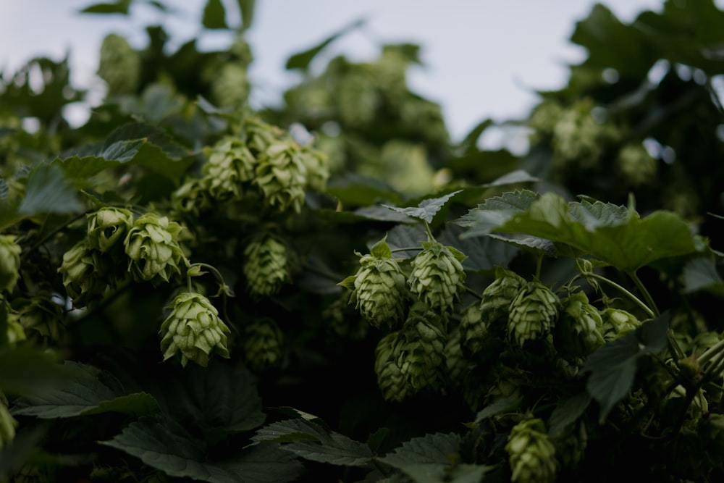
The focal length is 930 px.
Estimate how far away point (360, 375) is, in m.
0.596
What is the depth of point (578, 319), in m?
0.465
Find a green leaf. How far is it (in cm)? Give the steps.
Position in the image: (86, 397)
Edge pixels: (17, 402), (151, 396)
Size in pixels = √((151 − 17)² + (402 − 396)²) = 134 px
Physical size ≈ 7.1 cm
Distance = focal length × physical size / size in pixels = 930 × 7.1 / 134 = 49.3 cm
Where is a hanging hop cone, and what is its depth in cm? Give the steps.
Position in the image: (378, 286)
Edge pixels: (375, 243), (381, 325)
Size in pixels = √((381 − 375)² + (325 − 243)²) = 82 px
Physical size ≈ 4.4 cm
Distance = focal length × physical size / size in pixels = 930 × 4.4 / 82 = 49.9 cm
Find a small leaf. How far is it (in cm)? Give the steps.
Position in the image: (426, 207)
Edge pixels: (383, 206), (461, 190)
Size in pixels = √((461 − 383)² + (206 − 190)²) = 80 px
Physical size ≈ 4.4 cm
Distance = focal length × physical size / size in pixels = 930 × 4.4 / 80 = 51.2 cm
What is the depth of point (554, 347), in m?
0.476
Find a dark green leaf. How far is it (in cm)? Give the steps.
Position in the image: (48, 192)
Edge pixels: (25, 188), (82, 205)
Size in pixels = √((82 − 25)² + (205 − 188)²) = 59 px
Physical size ≈ 2.9 cm
Distance = focal length × physical size / size in pixels = 930 × 2.9 / 59 = 45.7 cm
